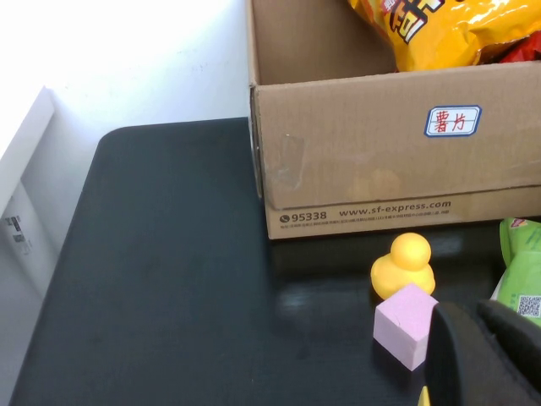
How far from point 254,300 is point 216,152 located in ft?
0.71

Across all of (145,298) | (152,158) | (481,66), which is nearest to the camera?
(481,66)

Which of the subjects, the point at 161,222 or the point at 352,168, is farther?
the point at 161,222

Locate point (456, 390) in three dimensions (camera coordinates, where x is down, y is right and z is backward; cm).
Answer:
(3.1, 3.3, -8.9)

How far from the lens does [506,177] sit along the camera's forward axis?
0.41 meters

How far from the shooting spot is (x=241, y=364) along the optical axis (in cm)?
36.4

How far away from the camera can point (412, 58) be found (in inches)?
15.05

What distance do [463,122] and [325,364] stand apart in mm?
200

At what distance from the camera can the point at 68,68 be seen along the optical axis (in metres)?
0.59

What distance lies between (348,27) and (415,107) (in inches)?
8.55

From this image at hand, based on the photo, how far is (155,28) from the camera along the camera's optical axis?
55.8cm

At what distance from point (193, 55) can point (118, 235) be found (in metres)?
0.23

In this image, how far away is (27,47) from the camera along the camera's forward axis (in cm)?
57.7

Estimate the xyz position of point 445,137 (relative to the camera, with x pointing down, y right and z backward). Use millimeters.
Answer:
(-54, 131, -378)

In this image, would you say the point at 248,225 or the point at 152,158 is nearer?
the point at 248,225

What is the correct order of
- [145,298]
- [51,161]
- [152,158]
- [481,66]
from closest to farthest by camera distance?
1. [481,66]
2. [145,298]
3. [152,158]
4. [51,161]

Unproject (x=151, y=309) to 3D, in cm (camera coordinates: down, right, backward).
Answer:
(7.9, -9.2, -40.7)

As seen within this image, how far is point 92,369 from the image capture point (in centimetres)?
36.9

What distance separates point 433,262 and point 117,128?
41.5 centimetres

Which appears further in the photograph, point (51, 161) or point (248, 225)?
point (51, 161)

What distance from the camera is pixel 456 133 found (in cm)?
37.7

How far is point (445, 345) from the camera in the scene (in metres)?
0.10

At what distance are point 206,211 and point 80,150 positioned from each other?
0.26 m
